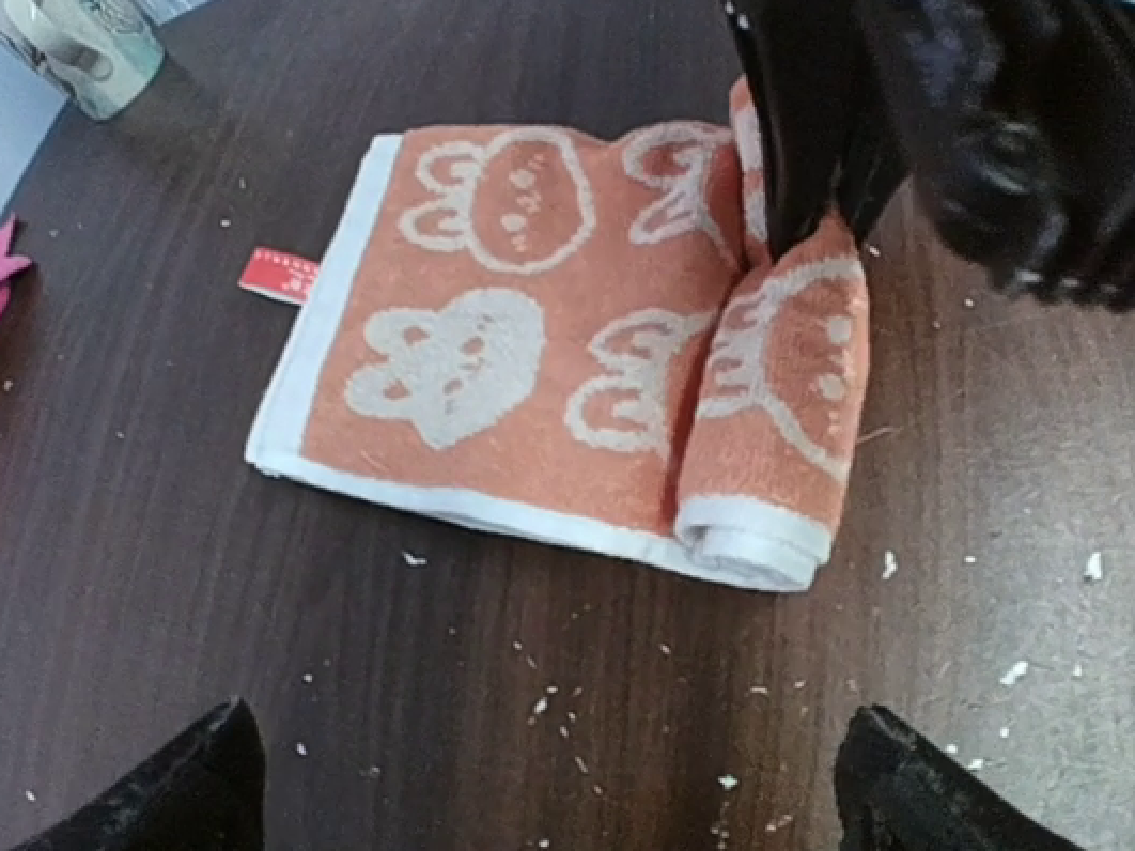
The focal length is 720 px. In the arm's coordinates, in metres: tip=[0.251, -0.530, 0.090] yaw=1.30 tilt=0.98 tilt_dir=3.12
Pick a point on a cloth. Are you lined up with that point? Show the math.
Cloth: pixel (554, 343)
Going straight down, the gripper lands at: (657, 754)
Error right in the image ≈ -0.020 m
Error up in the image ≈ 0.108 m
Image right, in the arm's axes = (cos(yaw), sin(yaw)) = (cos(1.30), sin(1.30)) = (0.267, 0.964)
Image up, in the arm's axes = (-sin(yaw), cos(yaw)) = (-0.964, 0.267)
Move = error right * image right + error up * image up = -0.020 * (0.267, 0.964) + 0.108 * (-0.964, 0.267) = (-0.109, 0.010) m
Target = tip + move = (0.251, -0.530) + (-0.109, 0.010) = (0.142, -0.520) m
Distance to move = sqrt((-0.109)^2 + 0.010^2) = 0.109 m
Lined up (within 0.02 m)? 0.109 >= 0.02, so no
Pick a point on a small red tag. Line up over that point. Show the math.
Small red tag: pixel (278, 276)
Going straight down, the gripper lands at: (657, 754)
Error right in the image ≈ -0.138 m
Error up in the image ≈ 0.169 m
Image right, in the arm's axes = (cos(yaw), sin(yaw)) = (cos(1.30), sin(1.30)) = (0.267, 0.964)
Image up, in the arm's axes = (-sin(yaw), cos(yaw)) = (-0.964, 0.267)
Move = error right * image right + error up * image up = -0.138 * (0.267, 0.964) + 0.169 * (-0.964, 0.267) = (-0.200, -0.088) m
Target = tip + move = (0.251, -0.530) + (-0.200, -0.088) = (0.051, -0.618) m
Distance to move = sqrt((-0.200)^2 + (-0.088)^2) = 0.219 m
Lined up before the move (within 0.02 m)? 0.219 >= 0.02, so no
